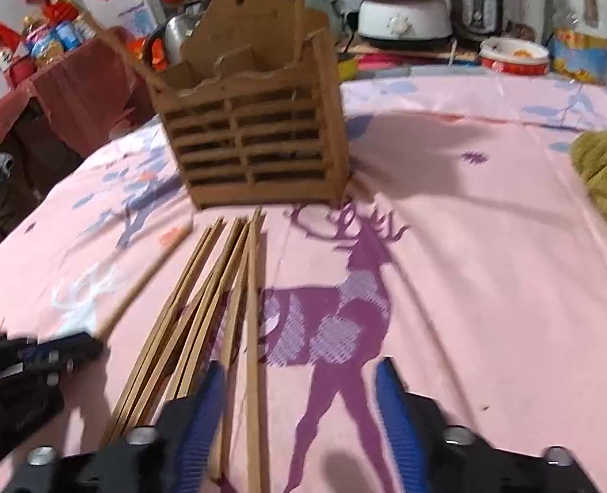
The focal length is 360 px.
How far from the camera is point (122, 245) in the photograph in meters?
0.31

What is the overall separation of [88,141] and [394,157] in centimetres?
179.0

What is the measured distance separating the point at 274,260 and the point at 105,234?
0.688 ft

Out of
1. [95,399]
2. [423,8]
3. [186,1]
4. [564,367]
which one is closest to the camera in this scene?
[564,367]

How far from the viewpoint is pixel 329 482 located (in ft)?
0.41

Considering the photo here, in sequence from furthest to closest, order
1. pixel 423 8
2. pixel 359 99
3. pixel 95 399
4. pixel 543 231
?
pixel 423 8 > pixel 359 99 > pixel 543 231 > pixel 95 399

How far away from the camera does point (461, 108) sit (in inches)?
14.99

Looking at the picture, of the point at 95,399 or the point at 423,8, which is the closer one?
the point at 95,399

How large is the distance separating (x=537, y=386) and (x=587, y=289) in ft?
0.27

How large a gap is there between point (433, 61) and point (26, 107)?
1681mm

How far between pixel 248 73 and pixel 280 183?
0.09 m

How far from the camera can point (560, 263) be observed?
7.30 inches

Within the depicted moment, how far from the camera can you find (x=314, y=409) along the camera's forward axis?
6.12 inches

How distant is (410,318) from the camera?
183 mm

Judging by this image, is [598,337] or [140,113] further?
[140,113]

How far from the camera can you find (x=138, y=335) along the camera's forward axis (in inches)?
8.47

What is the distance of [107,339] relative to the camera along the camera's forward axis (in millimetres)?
218

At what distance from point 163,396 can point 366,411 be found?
0.11m

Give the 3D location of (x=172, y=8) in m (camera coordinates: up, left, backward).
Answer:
(1.631, 0.867, -1.885)

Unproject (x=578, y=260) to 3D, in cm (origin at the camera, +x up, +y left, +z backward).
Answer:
(-0.5, -18.3, -18.3)

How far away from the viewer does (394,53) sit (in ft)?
2.35

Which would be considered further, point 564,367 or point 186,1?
point 186,1

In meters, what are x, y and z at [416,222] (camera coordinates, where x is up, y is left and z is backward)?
(0.018, -0.080, -0.242)
